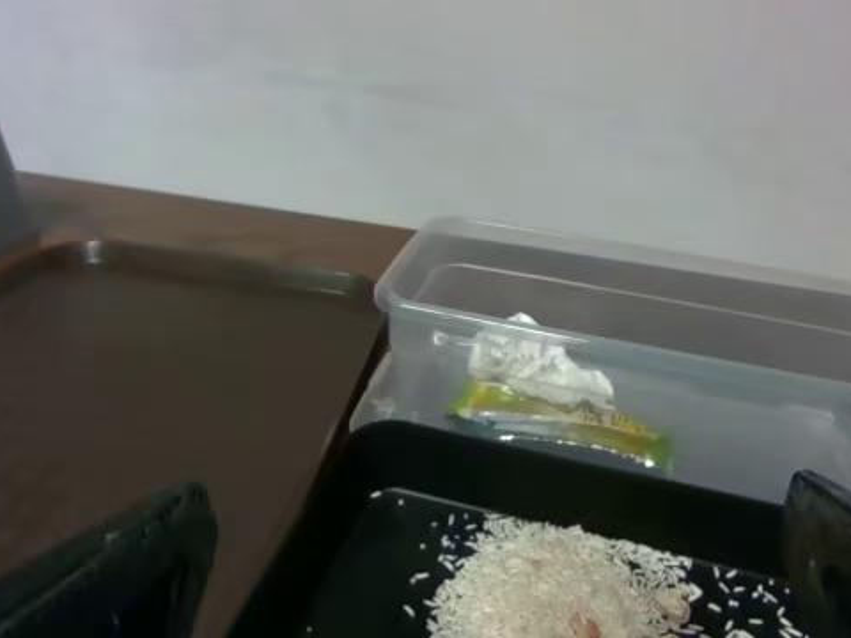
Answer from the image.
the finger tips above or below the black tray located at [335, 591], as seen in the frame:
above
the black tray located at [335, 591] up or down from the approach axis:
down
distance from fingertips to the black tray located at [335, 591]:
19.8cm
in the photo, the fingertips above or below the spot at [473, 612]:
above
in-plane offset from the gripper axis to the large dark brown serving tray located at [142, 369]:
22.9cm left, then 11.8cm down
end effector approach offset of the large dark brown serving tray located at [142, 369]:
25.6cm
